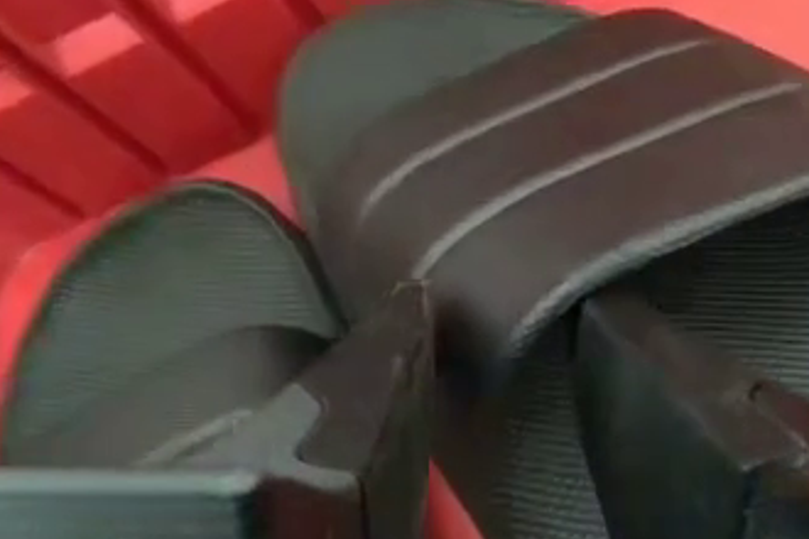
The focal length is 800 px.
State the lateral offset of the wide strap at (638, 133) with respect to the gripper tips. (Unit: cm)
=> right: 2.0 cm
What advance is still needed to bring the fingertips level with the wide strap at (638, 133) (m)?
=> 0.015 m
